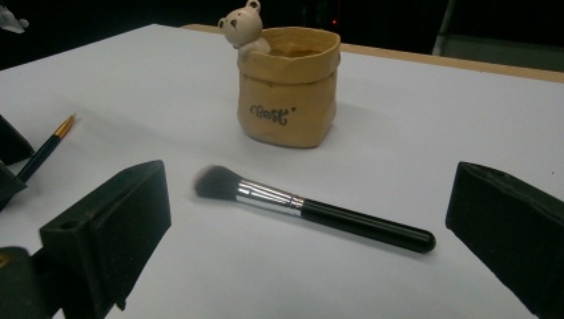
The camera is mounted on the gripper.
Which sits further from the lens, point (462, 134) or point (492, 104)? point (492, 104)
For point (512, 40) and point (21, 83), how much farther from the camera is the first? 924 mm
How far from the camera would you say point (137, 44) is? 496 mm
What is the depth value of point (276, 91)? 205 mm
From this vantage point, how far off is point (411, 299)? 139 mm
How far is point (276, 91) from point (411, 299)? 149 mm
